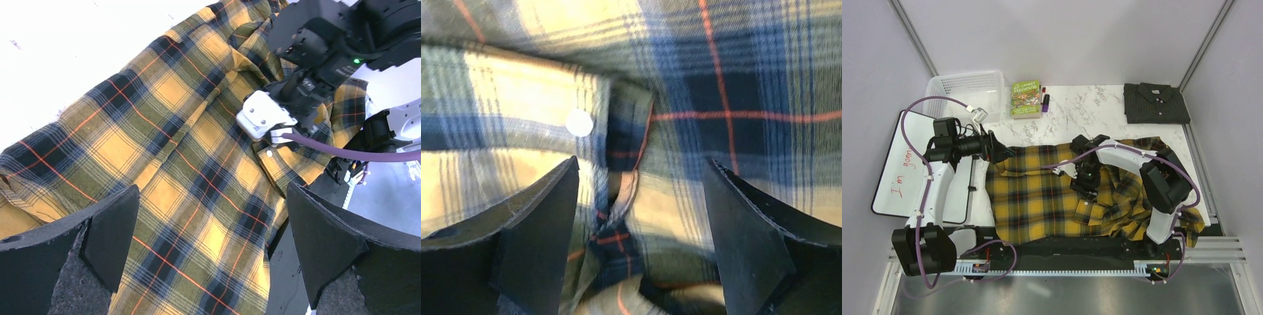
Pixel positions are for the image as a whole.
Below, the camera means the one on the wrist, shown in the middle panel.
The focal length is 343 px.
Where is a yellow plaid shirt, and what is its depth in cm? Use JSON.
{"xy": [760, 41], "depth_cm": 12.0}
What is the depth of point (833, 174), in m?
0.144
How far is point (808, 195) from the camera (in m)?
0.155
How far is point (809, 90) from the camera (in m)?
0.124
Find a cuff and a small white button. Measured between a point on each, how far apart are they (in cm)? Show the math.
Cuff: at (498, 111), depth: about 15.4 cm
Small white button: at (579, 122), depth: about 15.3 cm
Offset across the image: about 3.8 cm
Depth offset = 15.4 - 15.3 = 0.1 cm
Straight-line distance = sqrt(offset across the image^2 + depth offset^2) = sqrt(3.8^2 + 0.1^2) = 3.8 cm
